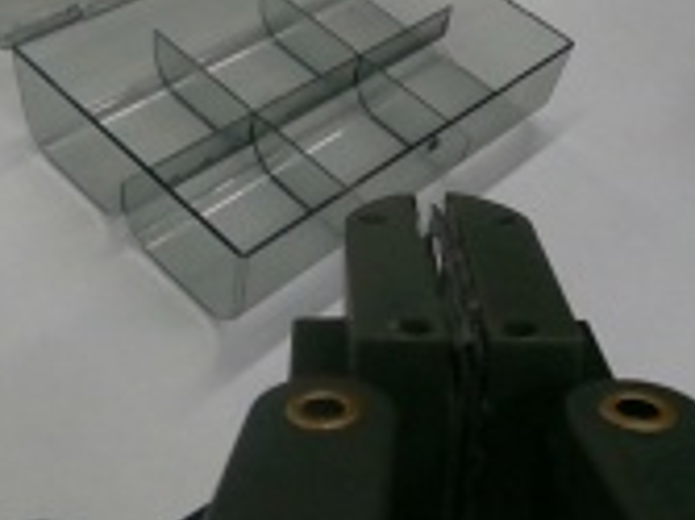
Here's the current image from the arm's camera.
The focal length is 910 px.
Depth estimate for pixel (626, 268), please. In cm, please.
35.9 centimetres, roughly.
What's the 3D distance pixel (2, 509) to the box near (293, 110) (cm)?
My estimate is 18.5 centimetres.
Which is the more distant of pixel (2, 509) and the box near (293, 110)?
The box near (293, 110) is farther.
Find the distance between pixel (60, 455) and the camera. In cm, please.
Its depth is about 27.3 centimetres.
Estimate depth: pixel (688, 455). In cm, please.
Looks like 7.0 centimetres.
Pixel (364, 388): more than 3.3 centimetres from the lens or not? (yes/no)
yes
